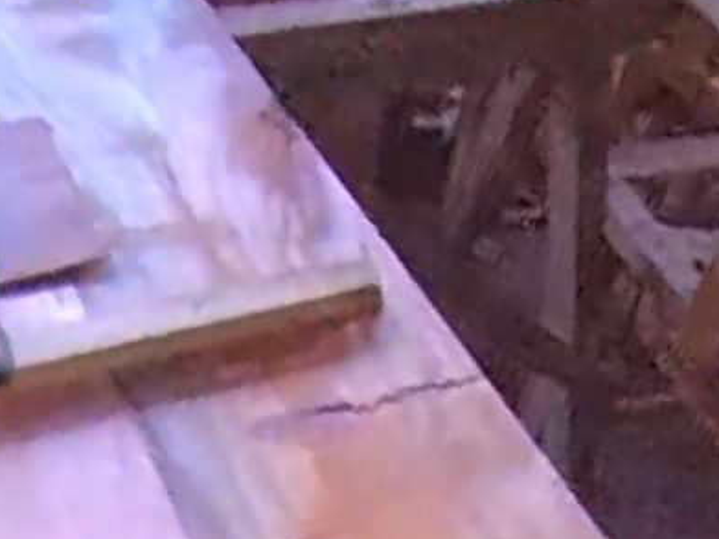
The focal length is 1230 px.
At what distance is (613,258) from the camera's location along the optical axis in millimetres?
1583

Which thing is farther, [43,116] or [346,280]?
[43,116]

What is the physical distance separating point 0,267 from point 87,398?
0.151 meters

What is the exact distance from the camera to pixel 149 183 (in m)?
1.025

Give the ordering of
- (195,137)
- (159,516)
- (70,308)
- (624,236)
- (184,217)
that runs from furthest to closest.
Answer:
(624,236) → (195,137) → (184,217) → (70,308) → (159,516)

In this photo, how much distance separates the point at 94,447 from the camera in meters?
0.781

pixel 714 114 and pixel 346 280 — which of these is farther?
pixel 714 114

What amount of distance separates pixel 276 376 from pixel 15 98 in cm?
40.9

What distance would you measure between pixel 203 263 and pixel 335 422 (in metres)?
0.191

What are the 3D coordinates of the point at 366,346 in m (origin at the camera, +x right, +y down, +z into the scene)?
(0.005, 0.056, 0.891)

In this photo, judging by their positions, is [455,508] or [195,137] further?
[195,137]

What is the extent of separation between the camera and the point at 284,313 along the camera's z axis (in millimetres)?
890

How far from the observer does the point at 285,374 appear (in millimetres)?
856

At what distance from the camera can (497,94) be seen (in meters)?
1.546

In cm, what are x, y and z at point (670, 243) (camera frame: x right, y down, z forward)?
(41.5, -3.4, 166.6)

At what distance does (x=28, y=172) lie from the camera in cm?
100.7

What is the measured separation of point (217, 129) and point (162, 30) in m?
0.166

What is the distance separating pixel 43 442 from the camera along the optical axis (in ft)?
2.551

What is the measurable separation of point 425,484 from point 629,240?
2.869 feet

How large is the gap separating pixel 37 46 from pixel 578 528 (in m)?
0.725

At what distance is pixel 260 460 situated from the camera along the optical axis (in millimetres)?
795

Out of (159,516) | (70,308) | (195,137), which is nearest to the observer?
(159,516)

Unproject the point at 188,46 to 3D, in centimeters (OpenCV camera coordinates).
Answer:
(-16.5, -21.5, 118.5)
